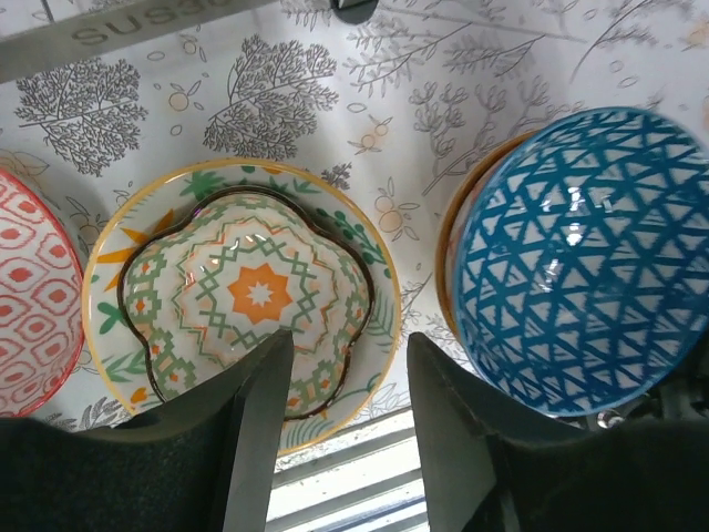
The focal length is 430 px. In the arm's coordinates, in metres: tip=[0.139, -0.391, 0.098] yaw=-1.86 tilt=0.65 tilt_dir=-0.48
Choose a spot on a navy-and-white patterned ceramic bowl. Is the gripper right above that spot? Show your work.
Navy-and-white patterned ceramic bowl: pixel (582, 279)
Going straight down, the gripper lands at: (334, 288)
Offset right in the picture: about 0.121 m
Offset up in the picture: about 0.000 m
Picture right, in the arm's axes = (cos(yaw), sin(yaw)) = (cos(-1.86), sin(-1.86)) = (-0.285, -0.958)
Picture up, in the arm's axes = (-sin(yaw), cos(yaw)) = (0.958, -0.285)
Move = offset right * picture right + offset up * picture up = 0.121 * (-0.285, -0.958) + 0.000 * (0.958, -0.285) = (-0.034, -0.116) m
New position = tip + move = (0.139, -0.391) + (-0.034, -0.116) = (0.105, -0.507) m
Length of the move = sqrt((-0.034)^2 + (-0.116)^2) = 0.121 m
Lined up (within 0.02 m)? 0.121 >= 0.02, so no
